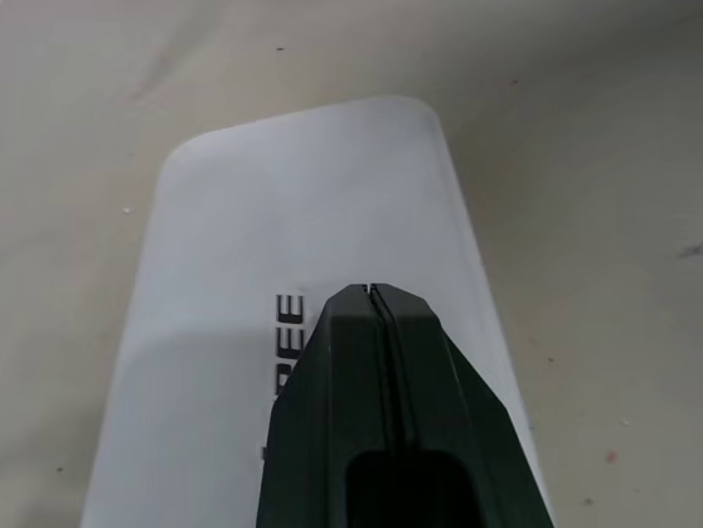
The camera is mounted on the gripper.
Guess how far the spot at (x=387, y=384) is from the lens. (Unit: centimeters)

6.5 cm

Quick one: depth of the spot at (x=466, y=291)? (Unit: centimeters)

10.8 cm

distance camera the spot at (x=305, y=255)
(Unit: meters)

0.117 m

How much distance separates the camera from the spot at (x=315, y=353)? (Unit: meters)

0.073 m

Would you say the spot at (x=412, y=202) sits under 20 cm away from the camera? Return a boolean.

true

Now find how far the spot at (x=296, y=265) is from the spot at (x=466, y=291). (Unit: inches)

1.5 in

